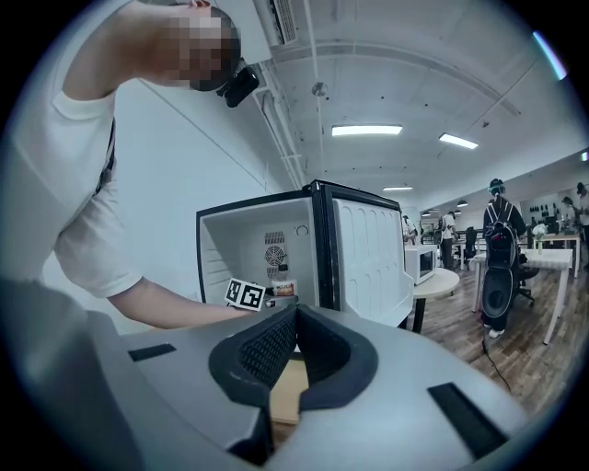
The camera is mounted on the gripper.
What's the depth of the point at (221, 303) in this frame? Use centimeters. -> Around 45cm.
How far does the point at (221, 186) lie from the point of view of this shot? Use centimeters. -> That's 123cm.
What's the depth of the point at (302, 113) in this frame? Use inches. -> Around 87in.
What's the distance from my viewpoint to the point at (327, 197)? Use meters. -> 0.27m.
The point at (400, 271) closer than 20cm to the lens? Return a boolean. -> false
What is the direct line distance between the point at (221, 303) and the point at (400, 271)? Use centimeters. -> I get 66cm.
